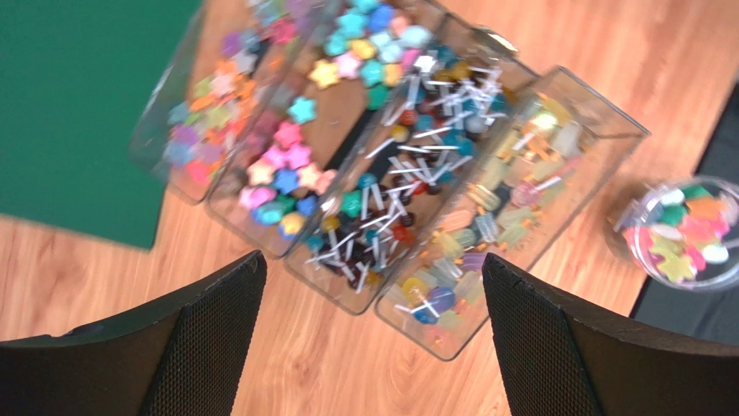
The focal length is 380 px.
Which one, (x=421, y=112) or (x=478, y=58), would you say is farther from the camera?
(x=421, y=112)

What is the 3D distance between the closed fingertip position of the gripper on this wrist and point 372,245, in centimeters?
19.4

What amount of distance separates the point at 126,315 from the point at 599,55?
1.214 ft

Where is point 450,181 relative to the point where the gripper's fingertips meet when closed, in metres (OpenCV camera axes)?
(0.067, -0.045, 0.182)

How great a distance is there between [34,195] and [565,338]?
494 millimetres

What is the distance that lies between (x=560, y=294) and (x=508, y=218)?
0.248 m

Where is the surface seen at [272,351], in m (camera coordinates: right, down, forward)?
(-0.104, 0.143, 0.382)

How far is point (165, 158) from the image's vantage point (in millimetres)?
333

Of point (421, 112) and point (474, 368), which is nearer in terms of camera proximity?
point (421, 112)

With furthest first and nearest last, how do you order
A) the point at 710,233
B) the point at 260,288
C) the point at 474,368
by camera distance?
the point at 474,368 > the point at 710,233 > the point at 260,288

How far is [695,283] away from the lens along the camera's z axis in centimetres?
27.4

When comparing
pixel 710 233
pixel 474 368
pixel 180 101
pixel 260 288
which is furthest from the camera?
pixel 474 368

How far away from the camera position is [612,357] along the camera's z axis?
0.067 metres

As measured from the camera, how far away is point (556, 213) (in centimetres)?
33.4

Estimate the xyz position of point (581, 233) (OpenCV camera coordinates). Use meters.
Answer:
(0.186, 0.020, 0.335)

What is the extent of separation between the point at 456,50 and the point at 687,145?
0.213 metres

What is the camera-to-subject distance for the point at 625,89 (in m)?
0.315

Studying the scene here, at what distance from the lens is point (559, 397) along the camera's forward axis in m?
0.086

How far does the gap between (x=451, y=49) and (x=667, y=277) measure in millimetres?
241

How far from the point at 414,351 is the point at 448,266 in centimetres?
9.7

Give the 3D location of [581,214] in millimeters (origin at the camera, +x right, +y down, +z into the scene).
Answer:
(184, 3, 333)

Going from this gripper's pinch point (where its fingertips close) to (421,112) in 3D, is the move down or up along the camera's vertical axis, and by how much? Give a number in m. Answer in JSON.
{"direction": "up", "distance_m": 0.104}

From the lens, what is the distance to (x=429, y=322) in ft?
1.094

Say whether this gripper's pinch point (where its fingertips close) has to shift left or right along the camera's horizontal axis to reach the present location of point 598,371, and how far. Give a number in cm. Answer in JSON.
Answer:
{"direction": "right", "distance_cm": 4.4}

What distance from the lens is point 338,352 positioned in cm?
37.5

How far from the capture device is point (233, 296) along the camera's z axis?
11.5 cm

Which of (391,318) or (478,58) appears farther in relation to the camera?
(391,318)
